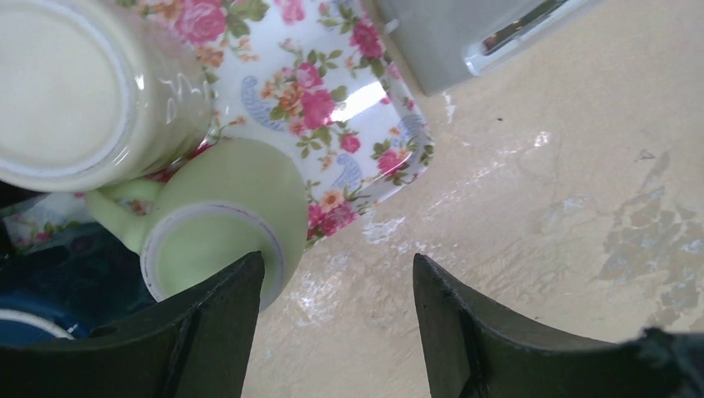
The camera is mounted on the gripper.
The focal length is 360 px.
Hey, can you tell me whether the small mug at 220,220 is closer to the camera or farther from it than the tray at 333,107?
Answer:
Closer.
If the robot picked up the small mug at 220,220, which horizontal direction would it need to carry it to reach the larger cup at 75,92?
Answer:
Left.
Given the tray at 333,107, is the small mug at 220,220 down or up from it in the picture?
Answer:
Down.
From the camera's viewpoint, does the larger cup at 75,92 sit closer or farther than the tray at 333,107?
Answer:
Closer.
